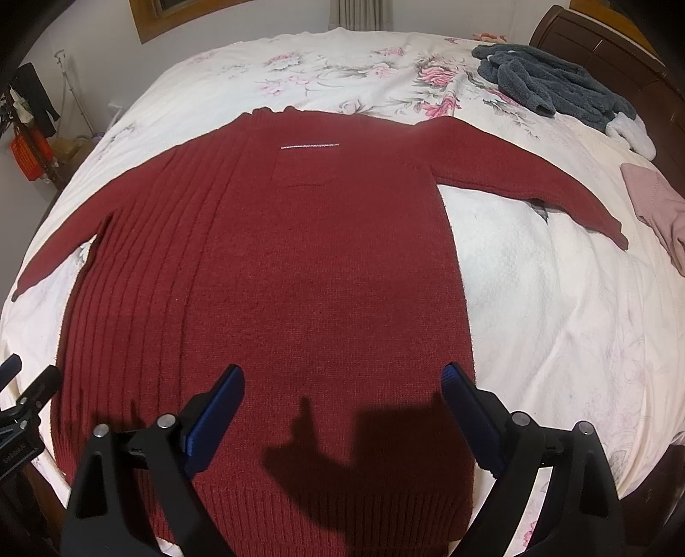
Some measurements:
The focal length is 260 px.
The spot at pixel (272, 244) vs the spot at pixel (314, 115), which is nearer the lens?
The spot at pixel (272, 244).
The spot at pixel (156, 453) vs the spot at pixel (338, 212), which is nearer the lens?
The spot at pixel (156, 453).
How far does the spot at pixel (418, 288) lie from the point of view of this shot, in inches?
Roughly 8.6 inches.
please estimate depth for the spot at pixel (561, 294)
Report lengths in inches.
Roughly 8.3 inches.
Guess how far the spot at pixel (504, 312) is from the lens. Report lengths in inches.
Roughly 8.1 inches.
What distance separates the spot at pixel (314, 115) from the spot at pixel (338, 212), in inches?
Roughly 9.6 inches.
